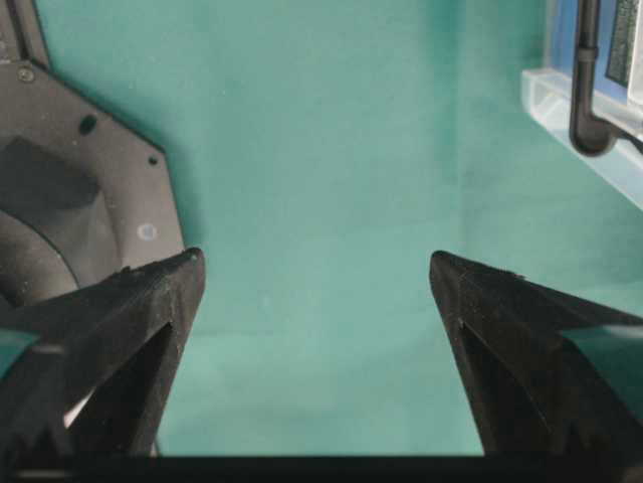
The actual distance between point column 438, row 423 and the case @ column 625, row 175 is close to 283 millimetres.
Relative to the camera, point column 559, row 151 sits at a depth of 404 millimetres.
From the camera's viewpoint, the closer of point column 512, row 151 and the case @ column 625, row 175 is the case @ column 625, row 175.
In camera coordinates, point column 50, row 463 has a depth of 89 millimetres.
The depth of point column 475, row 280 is 133 millimetres.
